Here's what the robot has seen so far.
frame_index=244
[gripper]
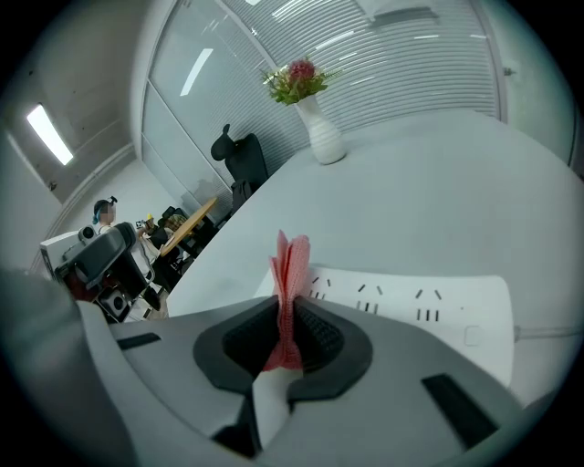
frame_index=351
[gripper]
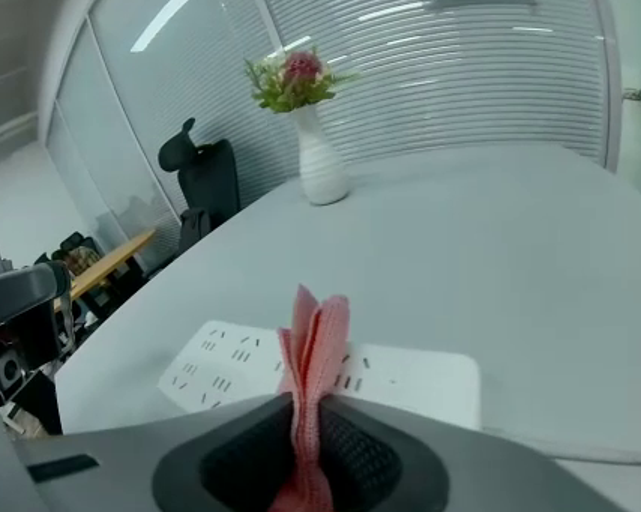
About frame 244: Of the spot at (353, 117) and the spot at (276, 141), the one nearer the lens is the spot at (353, 117).
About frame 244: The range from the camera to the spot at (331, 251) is 183 mm.
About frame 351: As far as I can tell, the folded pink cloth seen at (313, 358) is 96 mm from the camera.
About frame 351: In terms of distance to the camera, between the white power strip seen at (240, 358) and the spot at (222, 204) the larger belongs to the spot at (222, 204).
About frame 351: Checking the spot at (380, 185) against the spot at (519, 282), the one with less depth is the spot at (519, 282).
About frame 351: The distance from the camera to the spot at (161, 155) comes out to 966 mm.
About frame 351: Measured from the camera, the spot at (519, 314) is 147 mm away.
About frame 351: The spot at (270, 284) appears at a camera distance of 291 mm.
